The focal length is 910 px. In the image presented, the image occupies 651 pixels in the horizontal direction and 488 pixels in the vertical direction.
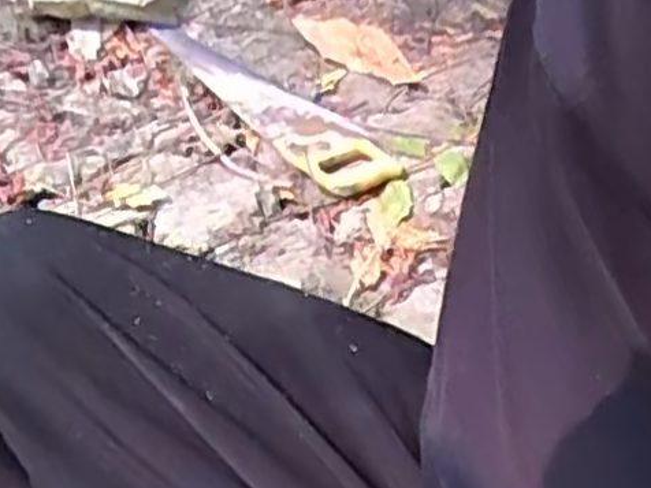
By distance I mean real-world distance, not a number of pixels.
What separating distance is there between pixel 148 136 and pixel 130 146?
0.031 metres

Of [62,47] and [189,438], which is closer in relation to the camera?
[189,438]

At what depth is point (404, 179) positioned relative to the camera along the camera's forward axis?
115.4 centimetres

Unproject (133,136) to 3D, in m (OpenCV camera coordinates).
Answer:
(-0.258, -0.145, 1.213)

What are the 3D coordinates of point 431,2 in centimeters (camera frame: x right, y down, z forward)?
(17.6, -40.3, 151.9)

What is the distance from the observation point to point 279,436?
1.327 feet

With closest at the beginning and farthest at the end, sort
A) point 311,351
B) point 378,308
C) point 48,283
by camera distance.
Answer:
point 48,283 < point 311,351 < point 378,308

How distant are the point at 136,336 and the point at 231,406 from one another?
5.2cm

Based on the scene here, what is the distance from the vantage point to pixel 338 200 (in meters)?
1.134

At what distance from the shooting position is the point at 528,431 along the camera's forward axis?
0.263m

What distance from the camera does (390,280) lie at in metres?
1.062

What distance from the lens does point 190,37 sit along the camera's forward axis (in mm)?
1381

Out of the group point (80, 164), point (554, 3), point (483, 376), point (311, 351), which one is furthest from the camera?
point (80, 164)

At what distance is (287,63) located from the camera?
1385 millimetres

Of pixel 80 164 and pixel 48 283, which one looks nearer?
pixel 48 283

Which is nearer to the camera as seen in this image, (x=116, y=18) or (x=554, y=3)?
(x=554, y=3)

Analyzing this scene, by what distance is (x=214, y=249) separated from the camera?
105.3 cm

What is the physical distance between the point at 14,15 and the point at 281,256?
0.681 m

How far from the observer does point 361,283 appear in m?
1.051

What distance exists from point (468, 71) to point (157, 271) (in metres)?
1.041

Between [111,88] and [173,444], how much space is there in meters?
1.010

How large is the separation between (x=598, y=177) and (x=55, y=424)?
266mm

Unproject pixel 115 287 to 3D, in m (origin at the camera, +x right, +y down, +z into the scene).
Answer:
(-0.094, 0.020, 0.404)
